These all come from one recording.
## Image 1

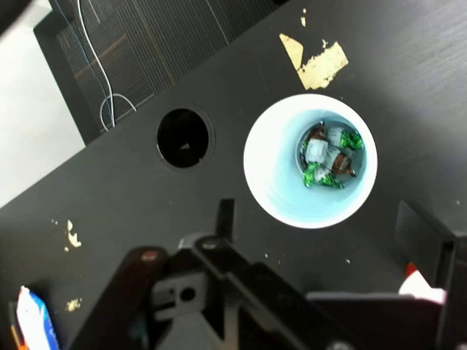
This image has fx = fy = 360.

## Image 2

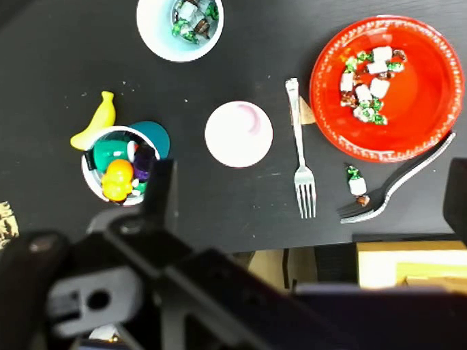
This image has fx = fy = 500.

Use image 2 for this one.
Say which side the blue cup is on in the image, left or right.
Left.

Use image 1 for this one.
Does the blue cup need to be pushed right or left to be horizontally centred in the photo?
Left.

